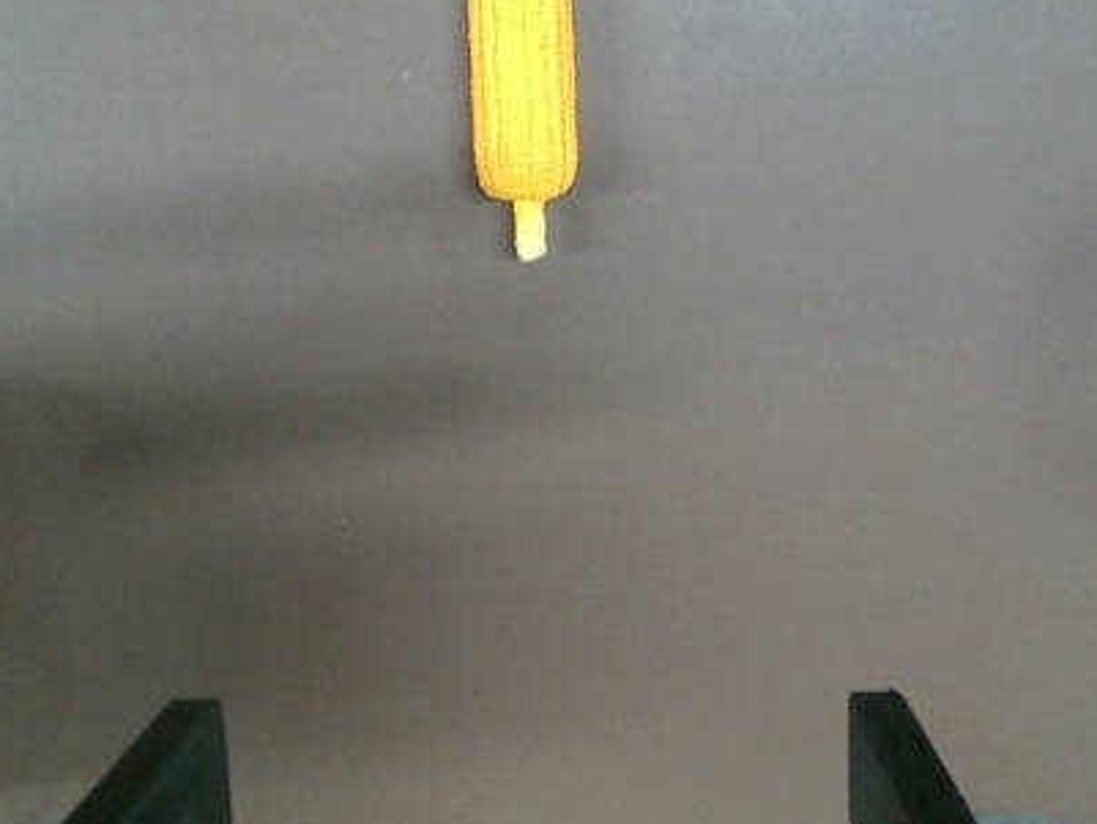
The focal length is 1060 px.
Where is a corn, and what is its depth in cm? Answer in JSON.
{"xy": [523, 9], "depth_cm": 46.7}
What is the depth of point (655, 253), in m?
0.54
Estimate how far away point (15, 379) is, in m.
0.56
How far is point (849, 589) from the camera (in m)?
0.59
